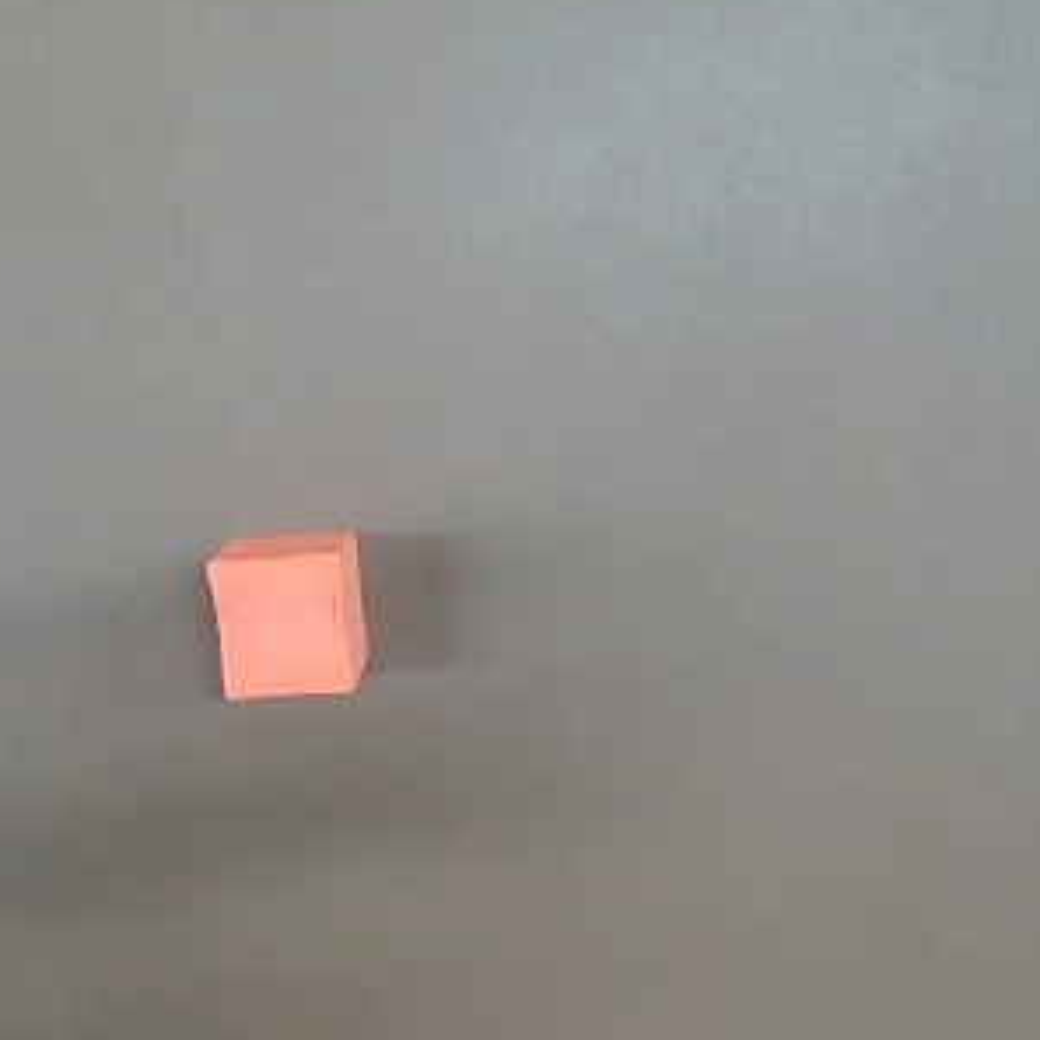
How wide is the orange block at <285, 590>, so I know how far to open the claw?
6.4 cm

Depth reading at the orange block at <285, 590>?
59.8 cm

